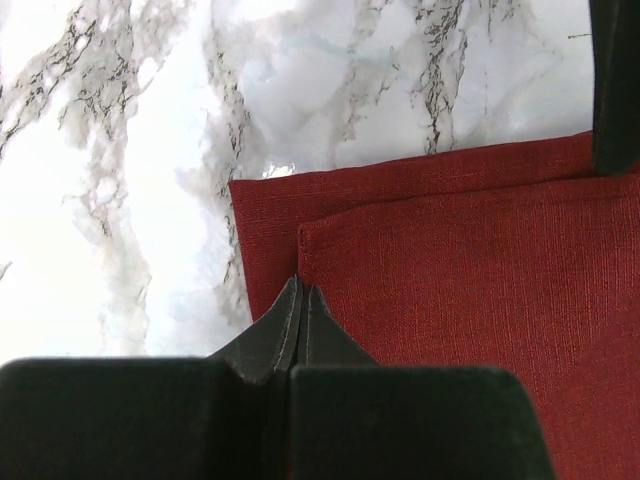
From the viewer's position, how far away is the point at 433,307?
0.595 ft

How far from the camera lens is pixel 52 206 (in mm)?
164

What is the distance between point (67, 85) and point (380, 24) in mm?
142

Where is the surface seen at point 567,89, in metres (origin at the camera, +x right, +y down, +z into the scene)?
(0.125, -0.079, 0.197)

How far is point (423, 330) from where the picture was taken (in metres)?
0.182

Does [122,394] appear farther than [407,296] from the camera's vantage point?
No

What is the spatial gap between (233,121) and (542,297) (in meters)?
0.164

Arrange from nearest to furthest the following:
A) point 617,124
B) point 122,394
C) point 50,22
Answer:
point 122,394 → point 617,124 → point 50,22

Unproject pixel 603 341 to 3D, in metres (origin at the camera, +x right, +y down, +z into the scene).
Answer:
(0.136, 0.047, 0.188)

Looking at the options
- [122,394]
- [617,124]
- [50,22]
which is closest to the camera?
[122,394]

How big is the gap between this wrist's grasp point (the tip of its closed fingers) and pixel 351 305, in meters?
0.037

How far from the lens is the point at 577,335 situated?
186 millimetres

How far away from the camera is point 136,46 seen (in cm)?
16.9

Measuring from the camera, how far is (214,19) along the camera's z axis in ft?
0.569

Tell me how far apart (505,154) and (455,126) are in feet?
0.091

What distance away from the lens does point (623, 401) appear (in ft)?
0.639

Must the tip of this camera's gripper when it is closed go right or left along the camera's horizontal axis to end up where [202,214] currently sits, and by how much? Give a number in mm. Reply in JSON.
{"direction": "left", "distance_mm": 47}

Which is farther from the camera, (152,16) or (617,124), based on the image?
(152,16)

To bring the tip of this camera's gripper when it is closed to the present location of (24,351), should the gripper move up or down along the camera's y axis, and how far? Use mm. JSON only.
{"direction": "down", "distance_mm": 26}

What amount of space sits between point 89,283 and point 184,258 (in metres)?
0.041

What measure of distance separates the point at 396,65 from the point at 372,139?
38mm

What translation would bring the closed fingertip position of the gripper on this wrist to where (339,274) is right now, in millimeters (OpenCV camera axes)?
(14, -5, 28)

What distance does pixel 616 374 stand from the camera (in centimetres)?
19.2

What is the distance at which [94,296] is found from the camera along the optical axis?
16.7cm

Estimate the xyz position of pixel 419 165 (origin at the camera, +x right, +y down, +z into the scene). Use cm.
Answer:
(4.3, -3.5, 17.4)

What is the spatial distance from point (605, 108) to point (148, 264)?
17.9cm
